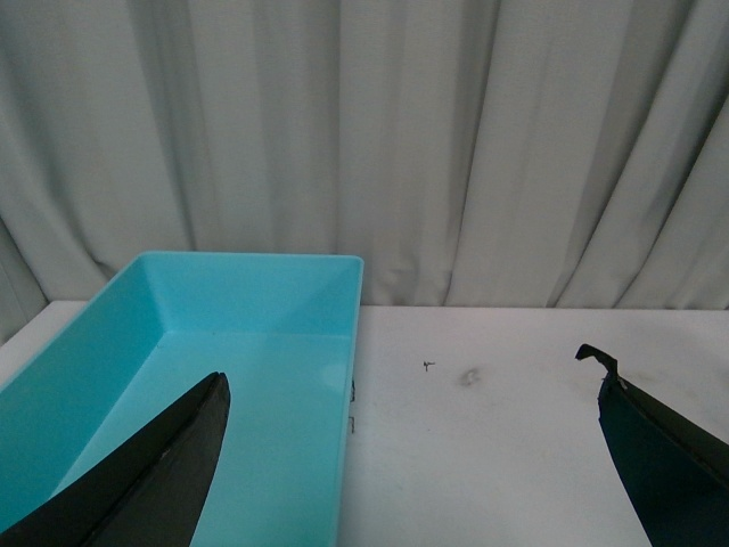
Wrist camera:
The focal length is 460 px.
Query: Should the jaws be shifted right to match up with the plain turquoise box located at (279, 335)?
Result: No
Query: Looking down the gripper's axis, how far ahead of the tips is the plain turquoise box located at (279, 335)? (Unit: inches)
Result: 13.4 inches
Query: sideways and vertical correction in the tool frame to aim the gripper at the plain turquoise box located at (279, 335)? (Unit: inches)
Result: Left by 4.1 inches, down by 9.6 inches
